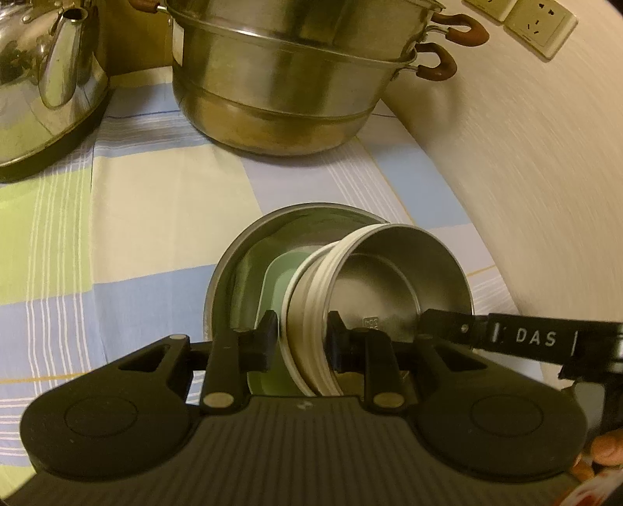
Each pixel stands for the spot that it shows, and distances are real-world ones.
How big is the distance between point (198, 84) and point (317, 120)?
0.125 meters

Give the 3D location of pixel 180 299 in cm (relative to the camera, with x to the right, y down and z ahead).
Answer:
(-10.1, 4.2, 21.9)

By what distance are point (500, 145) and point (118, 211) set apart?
470mm

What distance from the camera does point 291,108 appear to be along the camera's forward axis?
24.9cm

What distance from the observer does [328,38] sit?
0.191m

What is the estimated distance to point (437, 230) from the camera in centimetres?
34.7

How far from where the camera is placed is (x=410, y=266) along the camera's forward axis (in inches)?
7.36

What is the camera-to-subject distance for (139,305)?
0.672ft

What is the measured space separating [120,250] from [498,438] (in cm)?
27.4

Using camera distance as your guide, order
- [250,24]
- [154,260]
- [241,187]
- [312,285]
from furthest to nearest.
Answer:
[241,187], [154,260], [250,24], [312,285]

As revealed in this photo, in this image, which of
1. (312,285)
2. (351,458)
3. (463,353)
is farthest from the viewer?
(312,285)

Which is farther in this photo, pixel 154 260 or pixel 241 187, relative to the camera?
pixel 241 187

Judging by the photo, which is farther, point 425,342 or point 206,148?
point 206,148

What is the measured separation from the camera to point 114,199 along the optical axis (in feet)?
0.789

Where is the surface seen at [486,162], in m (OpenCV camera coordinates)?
(0.262, -0.122, 0.347)

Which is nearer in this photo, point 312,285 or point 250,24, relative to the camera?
point 312,285

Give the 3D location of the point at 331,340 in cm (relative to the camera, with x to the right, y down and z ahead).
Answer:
(1.1, 3.8, 11.5)

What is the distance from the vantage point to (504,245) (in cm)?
34.8

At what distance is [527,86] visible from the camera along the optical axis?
0.250m

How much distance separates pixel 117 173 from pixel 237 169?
0.440 feet

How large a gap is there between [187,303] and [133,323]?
0.162 ft

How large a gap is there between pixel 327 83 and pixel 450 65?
0.551 ft

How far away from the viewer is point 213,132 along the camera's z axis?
283 millimetres
